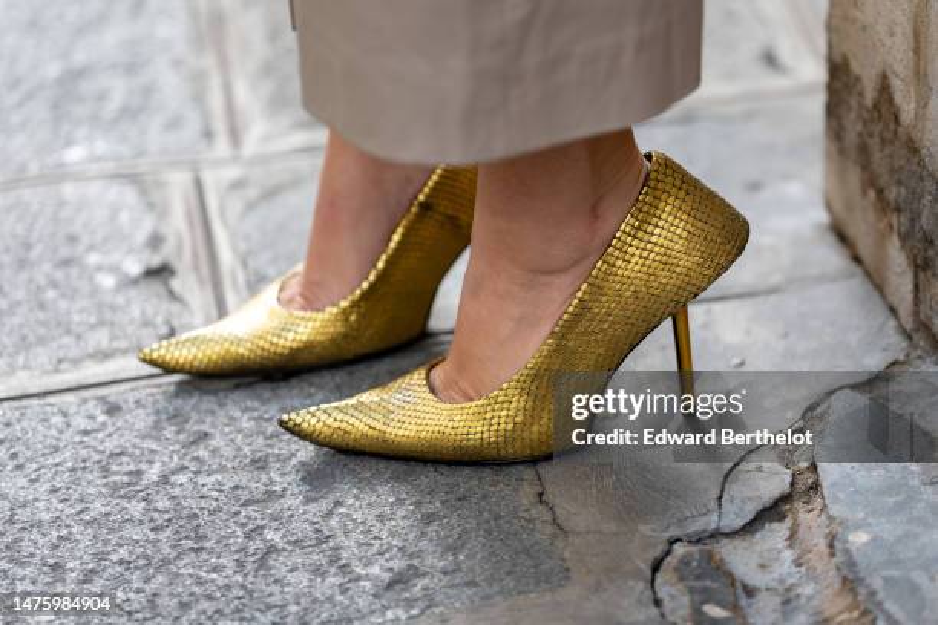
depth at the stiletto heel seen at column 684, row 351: 41.5 in
